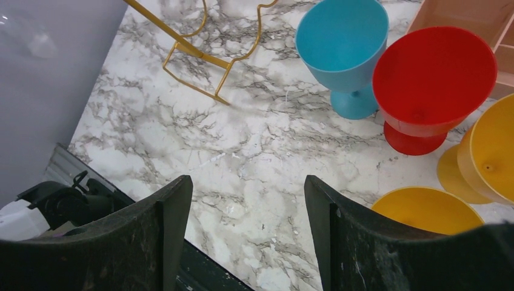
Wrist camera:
**Of the yellow goblet seen at column 486, row 145 and the peach lattice file organiser seen at column 484, row 16, which would the gripper's fingertips have to travel a shorter distance to reach?**
the yellow goblet

**Of the gold rack seen at column 225, row 65 and the red cup seen at column 434, row 75, which is farther away from the fingertips on the gripper?**
the gold rack

**In the picture, would the red cup seen at column 434, row 75 be moved right or left to get to the blue cup seen at column 343, row 27?**
left

**In the frame, which way do you look from the blue cup seen at column 343, row 27 to find the red cup seen at column 434, row 75: down or up?**
down

